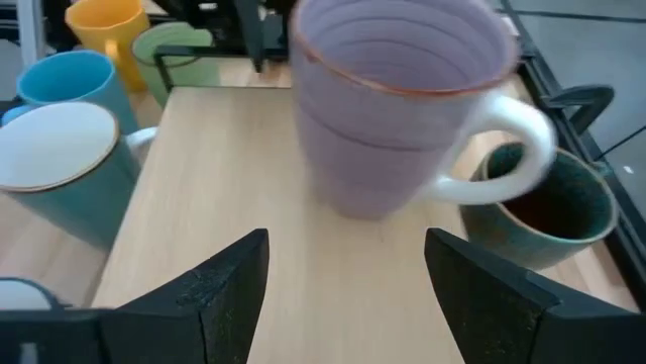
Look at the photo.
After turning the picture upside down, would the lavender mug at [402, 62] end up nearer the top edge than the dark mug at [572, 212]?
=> No.
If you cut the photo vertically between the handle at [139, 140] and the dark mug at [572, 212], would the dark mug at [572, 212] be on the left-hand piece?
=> No.
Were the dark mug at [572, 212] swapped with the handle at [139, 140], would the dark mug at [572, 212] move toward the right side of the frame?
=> No.
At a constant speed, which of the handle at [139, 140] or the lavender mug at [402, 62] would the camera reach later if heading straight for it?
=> The handle.
